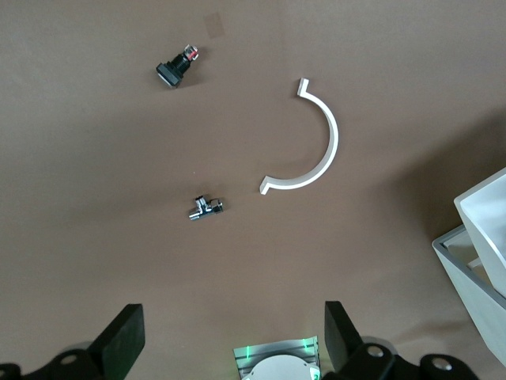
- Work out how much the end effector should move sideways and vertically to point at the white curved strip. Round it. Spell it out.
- Right: three centimetres, up: five centimetres.
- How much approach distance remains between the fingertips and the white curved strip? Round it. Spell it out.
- Thirty-six centimetres.
